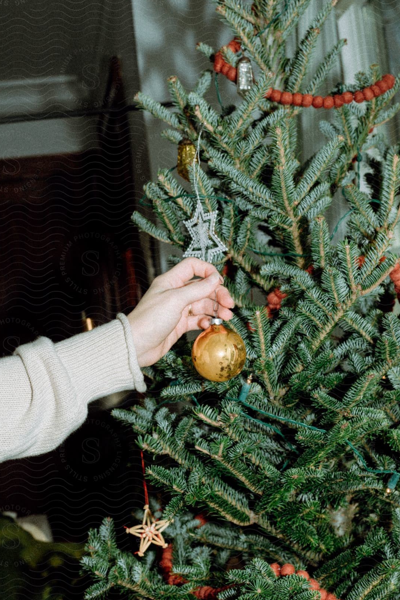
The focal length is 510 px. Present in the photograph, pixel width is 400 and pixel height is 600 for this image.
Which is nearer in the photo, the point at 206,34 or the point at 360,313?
the point at 360,313

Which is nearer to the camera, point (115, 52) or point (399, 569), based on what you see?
point (399, 569)

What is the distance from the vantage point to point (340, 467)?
0.73 metres

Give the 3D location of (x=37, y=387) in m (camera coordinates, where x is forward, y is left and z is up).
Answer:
(0.59, 0.19, -0.10)

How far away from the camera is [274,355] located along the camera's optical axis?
657 millimetres

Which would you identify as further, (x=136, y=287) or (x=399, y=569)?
(x=136, y=287)

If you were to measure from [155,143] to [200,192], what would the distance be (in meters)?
0.82

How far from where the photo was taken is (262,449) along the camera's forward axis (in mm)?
720

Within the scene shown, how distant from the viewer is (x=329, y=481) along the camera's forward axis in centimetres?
66

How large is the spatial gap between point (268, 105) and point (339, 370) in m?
0.42

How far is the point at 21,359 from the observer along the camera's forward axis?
60 cm

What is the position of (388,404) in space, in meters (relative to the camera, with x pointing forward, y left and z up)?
(0.67, -0.25, -0.14)

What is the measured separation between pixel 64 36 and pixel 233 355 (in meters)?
1.33

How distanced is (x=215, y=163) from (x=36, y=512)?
1.31 meters

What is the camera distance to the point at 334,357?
0.69m

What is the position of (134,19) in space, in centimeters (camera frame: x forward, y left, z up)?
(143, 18, 79)

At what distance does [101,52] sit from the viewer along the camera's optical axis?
157cm

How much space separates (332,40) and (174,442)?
0.88 meters

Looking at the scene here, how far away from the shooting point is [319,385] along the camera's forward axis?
649 mm

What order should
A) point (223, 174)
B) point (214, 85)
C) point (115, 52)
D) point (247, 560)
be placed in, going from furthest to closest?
point (115, 52) > point (214, 85) > point (247, 560) > point (223, 174)

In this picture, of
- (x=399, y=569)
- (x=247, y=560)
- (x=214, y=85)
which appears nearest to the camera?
(x=399, y=569)

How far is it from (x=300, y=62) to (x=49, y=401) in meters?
0.60

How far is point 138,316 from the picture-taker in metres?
0.65
